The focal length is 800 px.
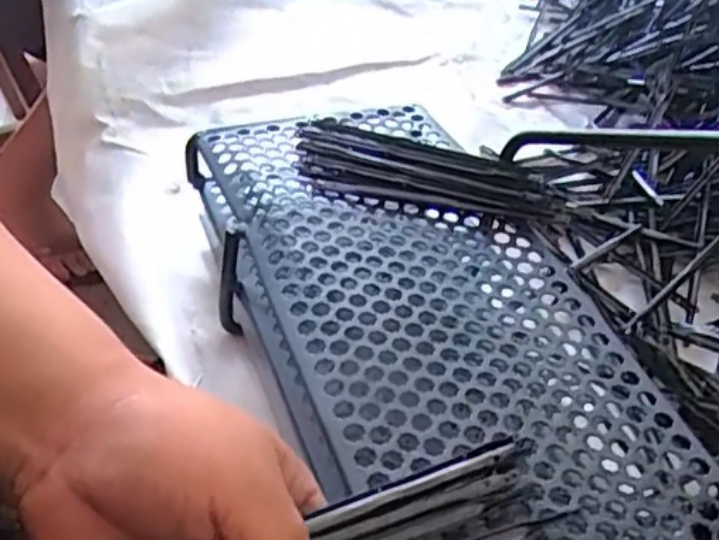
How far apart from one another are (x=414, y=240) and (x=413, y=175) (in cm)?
4.8

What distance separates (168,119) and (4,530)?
375 millimetres

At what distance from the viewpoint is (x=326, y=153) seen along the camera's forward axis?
0.446 meters

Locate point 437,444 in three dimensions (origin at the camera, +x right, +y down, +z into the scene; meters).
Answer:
(0.031, 0.069, 0.311)

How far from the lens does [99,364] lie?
278 mm

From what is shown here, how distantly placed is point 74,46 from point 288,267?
40.2 centimetres

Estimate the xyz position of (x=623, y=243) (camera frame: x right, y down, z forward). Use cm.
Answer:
(17.5, -1.8, 52.3)

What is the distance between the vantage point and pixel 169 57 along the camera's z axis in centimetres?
66.1

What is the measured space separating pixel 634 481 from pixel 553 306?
97 millimetres

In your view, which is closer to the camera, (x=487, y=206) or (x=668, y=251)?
(x=487, y=206)

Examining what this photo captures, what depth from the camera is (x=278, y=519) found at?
24.9cm

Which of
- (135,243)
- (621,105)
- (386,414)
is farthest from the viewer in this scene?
(621,105)

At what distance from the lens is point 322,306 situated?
36.2 centimetres

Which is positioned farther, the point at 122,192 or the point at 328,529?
the point at 122,192

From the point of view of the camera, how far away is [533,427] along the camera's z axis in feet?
1.050

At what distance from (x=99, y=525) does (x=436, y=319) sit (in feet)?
0.543

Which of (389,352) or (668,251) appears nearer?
(389,352)

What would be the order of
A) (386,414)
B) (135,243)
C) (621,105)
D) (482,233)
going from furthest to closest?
(621,105) → (135,243) → (482,233) → (386,414)

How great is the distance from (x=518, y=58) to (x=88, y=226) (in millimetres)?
401

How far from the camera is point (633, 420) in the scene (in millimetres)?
330

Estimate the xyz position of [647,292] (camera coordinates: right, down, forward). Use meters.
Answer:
(0.181, 0.014, 0.492)

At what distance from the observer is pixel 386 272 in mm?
381

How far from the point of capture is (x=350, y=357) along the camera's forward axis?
1.120ft
